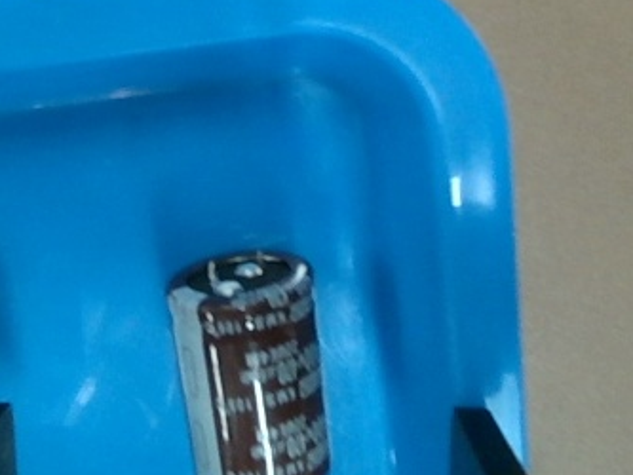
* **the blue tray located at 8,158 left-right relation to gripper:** left
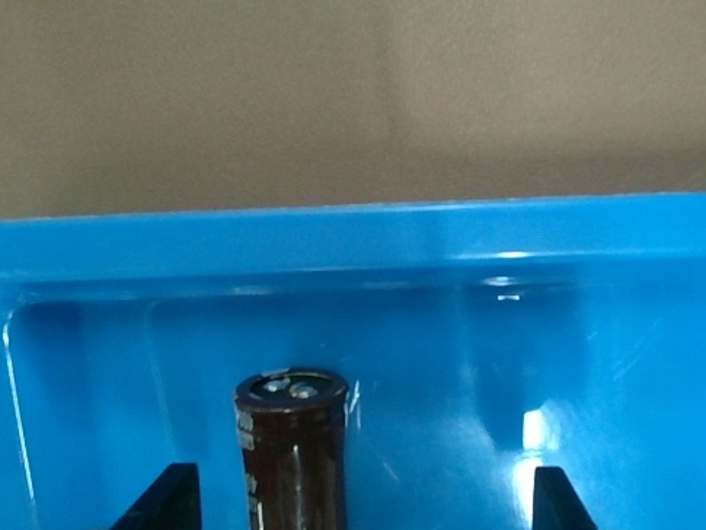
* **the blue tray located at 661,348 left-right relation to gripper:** right
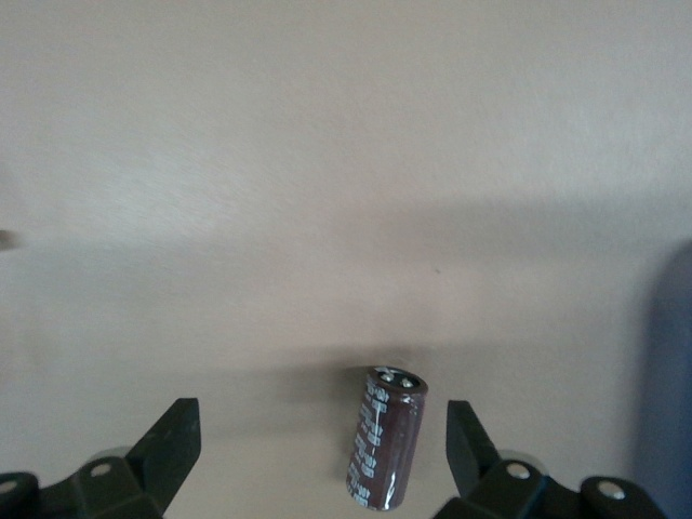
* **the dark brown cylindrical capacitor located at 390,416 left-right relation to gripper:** right
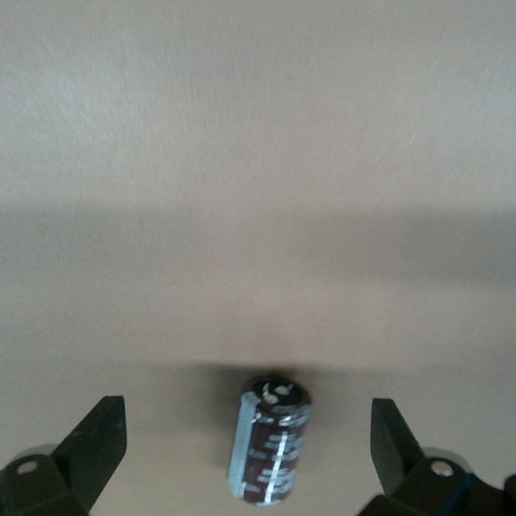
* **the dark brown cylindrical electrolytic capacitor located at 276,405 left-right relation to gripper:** right
